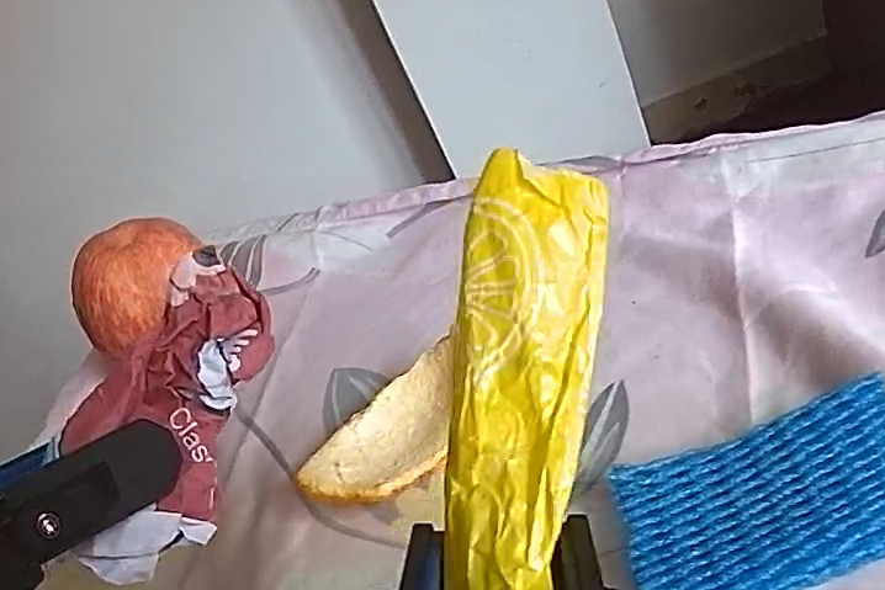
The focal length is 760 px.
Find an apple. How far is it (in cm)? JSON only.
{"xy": [120, 283], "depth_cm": 34.3}
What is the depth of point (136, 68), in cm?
90.3
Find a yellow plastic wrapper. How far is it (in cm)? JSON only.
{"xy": [538, 227], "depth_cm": 12.6}
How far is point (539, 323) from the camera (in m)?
0.120
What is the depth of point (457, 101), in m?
0.942
